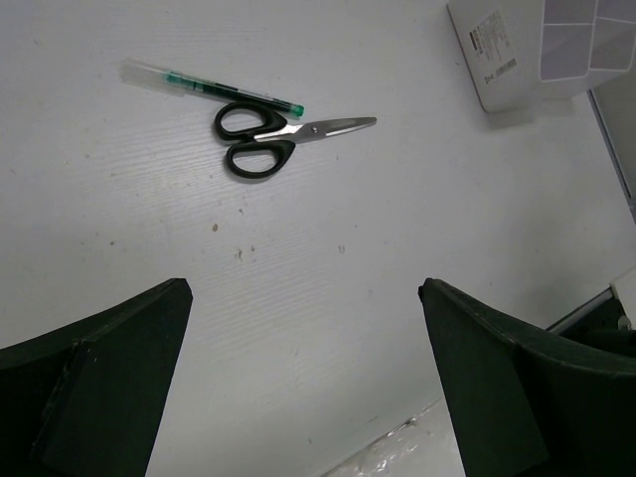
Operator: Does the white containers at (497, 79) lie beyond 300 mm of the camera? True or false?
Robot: True.
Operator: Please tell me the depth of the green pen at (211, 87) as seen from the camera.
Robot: ~306 mm.
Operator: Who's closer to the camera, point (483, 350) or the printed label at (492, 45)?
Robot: Point (483, 350).
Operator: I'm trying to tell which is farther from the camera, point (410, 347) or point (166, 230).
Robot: Point (410, 347).
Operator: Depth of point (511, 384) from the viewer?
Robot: ~82 mm.
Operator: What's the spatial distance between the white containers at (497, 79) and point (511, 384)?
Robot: ~429 mm.
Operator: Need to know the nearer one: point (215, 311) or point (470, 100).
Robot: Point (215, 311).
